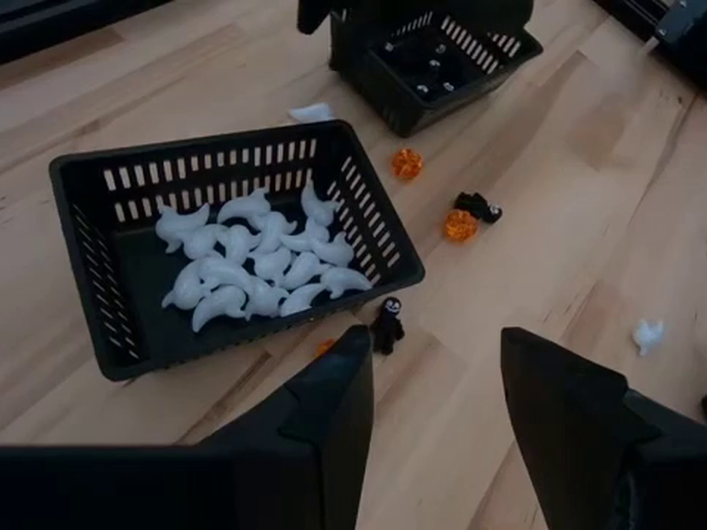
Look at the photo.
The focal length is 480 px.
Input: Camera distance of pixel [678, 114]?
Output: 505 mm.
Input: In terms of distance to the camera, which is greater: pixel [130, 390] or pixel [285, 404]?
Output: Pixel [130, 390].
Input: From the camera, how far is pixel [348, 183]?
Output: 294 mm.
